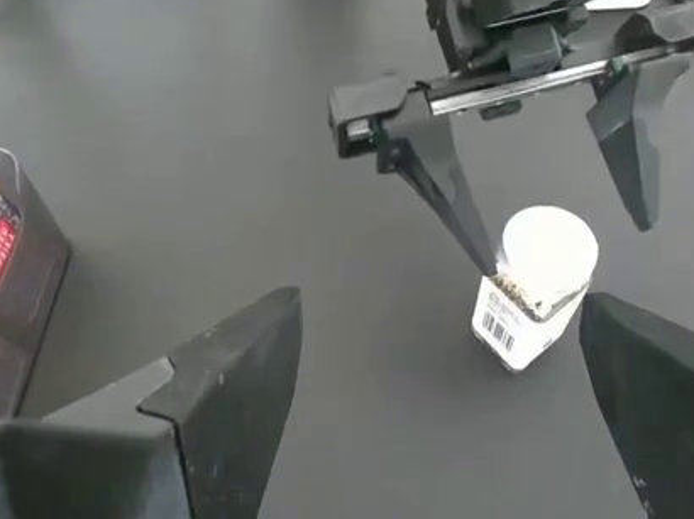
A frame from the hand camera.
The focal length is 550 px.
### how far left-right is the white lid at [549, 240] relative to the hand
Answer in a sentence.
The lateral move that lines the hand up with the white lid at [549, 240] is 62mm right.

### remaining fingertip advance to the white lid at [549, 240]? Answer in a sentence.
The axial distance from the jaws to the white lid at [549, 240] is 146mm.

